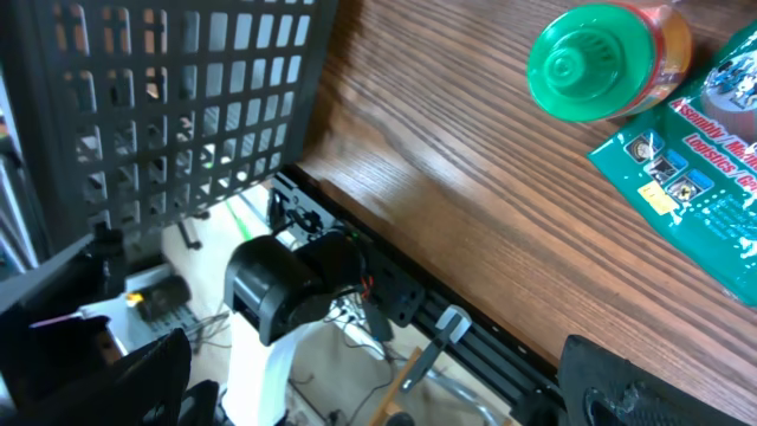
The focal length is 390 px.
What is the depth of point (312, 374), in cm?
201.5
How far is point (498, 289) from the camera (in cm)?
35.8
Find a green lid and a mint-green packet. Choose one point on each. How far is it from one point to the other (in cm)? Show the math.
Green lid: at (593, 52), depth ≈ 12.7 cm
Mint-green packet: at (677, 160), depth ≈ 23.4 cm
Offset across the image ≈ 11.5 cm
Depth offset = 23.4 - 12.7 = 10.7 cm
Straight-line distance = √(offset across the image² + depth offset²) = √(11.5² + 10.7²) = 15.7 cm
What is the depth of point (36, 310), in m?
0.195
